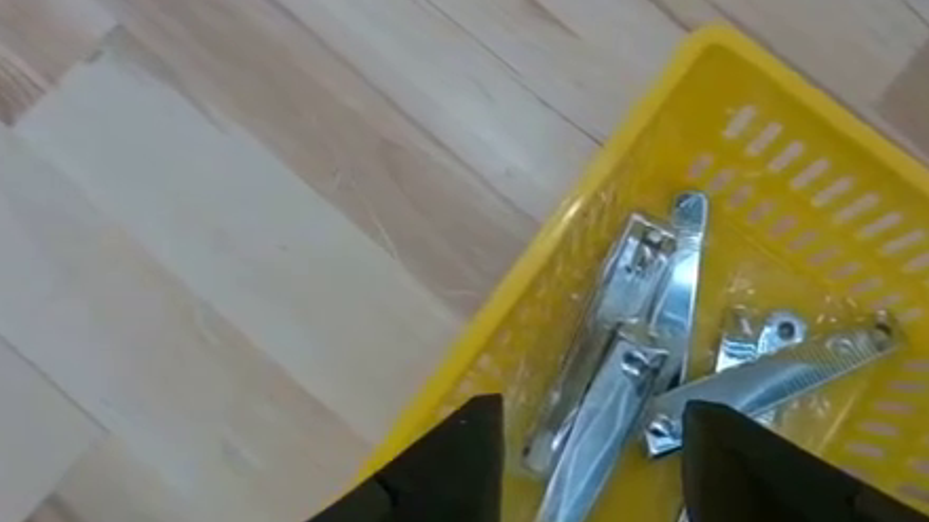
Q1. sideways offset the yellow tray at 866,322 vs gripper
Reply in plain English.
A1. 3.3 inches right or so.

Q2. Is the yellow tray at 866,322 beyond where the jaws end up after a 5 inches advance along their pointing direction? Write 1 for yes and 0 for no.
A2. 0

